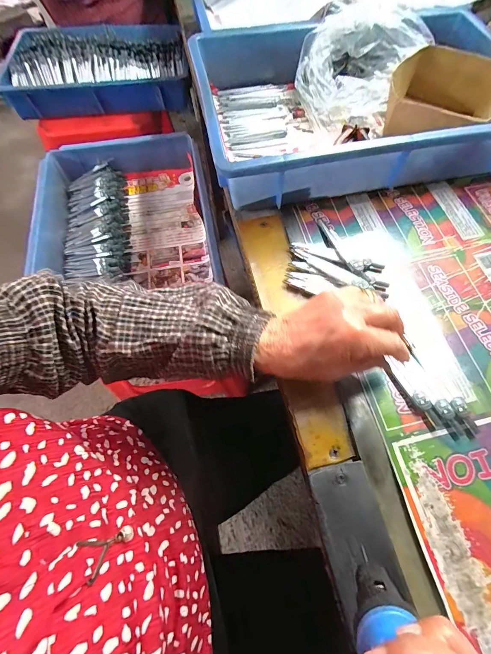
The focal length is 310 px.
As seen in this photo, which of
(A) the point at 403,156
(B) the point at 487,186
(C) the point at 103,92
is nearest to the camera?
(A) the point at 403,156

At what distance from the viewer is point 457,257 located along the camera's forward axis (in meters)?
0.360

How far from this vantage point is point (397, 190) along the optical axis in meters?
0.406

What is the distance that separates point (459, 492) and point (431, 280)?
0.215m

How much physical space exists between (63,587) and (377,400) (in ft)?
0.891

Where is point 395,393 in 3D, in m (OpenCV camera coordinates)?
(0.145, 0.064, 0.297)

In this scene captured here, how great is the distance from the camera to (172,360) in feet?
0.901

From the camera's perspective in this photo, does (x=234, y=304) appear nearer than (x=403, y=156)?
Yes

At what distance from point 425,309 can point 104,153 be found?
0.635 metres

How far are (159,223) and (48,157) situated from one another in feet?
0.772

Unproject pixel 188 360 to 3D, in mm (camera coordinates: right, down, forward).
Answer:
(-48, 29, 270)

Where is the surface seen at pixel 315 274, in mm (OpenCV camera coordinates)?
(80, -60, 347)

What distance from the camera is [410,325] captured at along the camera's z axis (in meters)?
0.322

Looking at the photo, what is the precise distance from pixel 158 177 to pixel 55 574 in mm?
656

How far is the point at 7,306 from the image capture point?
262 mm

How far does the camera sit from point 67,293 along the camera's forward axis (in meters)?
0.285

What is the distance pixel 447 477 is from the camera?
264 millimetres

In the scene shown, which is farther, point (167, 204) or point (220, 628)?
point (167, 204)

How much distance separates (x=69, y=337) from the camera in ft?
0.935

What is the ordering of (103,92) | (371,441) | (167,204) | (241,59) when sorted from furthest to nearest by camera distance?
(103,92), (167,204), (241,59), (371,441)

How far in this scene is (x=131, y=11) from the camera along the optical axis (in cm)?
102.0

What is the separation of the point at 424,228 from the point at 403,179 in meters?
0.072

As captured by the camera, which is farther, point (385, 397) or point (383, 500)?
point (385, 397)
